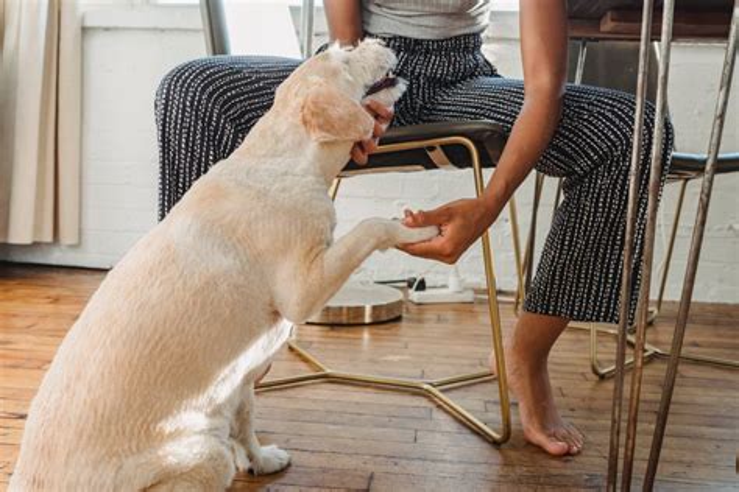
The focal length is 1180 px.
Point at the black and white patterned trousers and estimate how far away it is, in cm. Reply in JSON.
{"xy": [446, 95], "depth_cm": 212.6}
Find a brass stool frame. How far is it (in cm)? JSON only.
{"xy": [441, 382], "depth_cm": 231.0}
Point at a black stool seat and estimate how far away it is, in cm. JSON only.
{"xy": [434, 153], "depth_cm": 204.6}
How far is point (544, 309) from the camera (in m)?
1.989
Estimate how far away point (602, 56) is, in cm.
290.6
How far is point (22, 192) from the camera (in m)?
3.420
